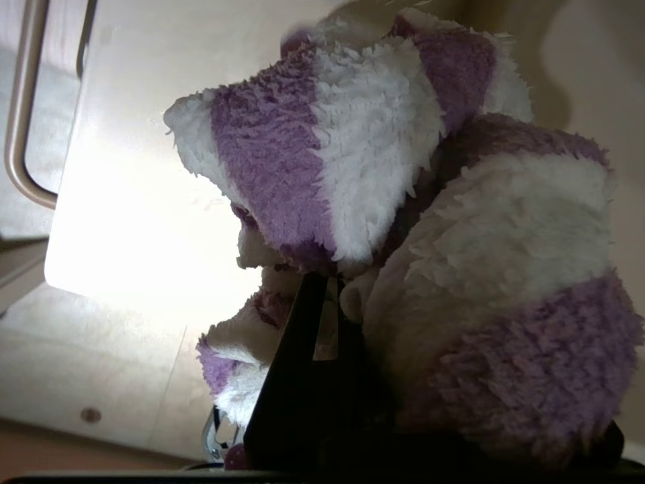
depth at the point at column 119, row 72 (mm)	304
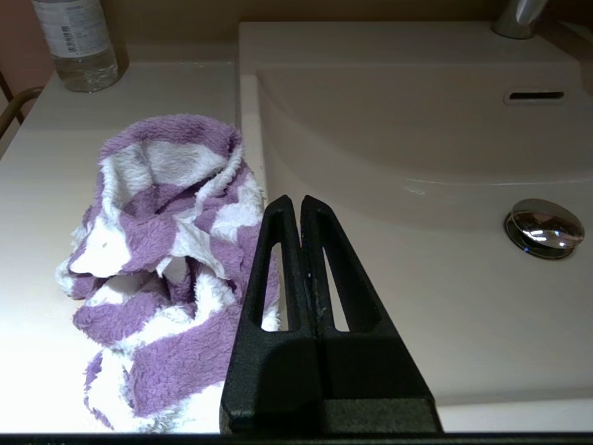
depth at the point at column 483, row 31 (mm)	500
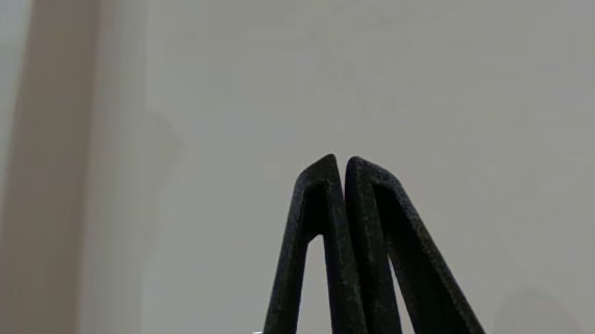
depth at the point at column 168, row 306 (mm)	229
